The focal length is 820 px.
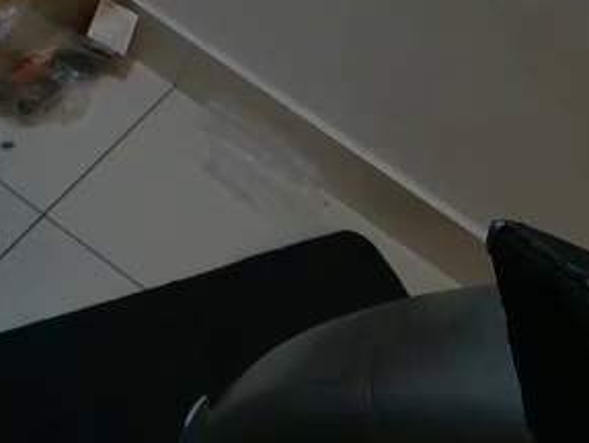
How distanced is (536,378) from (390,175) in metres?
1.162

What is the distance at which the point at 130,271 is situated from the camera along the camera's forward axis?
1.028m

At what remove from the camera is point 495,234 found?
0.113 meters

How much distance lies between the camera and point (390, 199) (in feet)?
4.223

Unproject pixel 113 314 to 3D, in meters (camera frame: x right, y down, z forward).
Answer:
(-0.217, 0.112, 0.984)

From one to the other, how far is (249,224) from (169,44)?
30.0 cm

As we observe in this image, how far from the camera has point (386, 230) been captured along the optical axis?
4.330 ft

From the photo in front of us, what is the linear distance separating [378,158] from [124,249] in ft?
1.373

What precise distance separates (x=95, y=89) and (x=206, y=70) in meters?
0.169

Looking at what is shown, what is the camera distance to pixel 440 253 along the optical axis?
4.312ft

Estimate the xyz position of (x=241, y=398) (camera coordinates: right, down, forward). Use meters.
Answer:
(-0.037, 0.120, 0.572)

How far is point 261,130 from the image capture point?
1.266 m

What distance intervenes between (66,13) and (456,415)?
916 millimetres

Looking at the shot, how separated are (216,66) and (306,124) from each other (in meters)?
0.160

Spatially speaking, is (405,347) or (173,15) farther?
(173,15)

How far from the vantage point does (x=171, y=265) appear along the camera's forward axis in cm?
106.4

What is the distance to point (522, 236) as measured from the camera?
106 millimetres

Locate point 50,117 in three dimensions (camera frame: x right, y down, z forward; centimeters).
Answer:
(-33.6, -14.3, 110.1)

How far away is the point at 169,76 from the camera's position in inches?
49.26
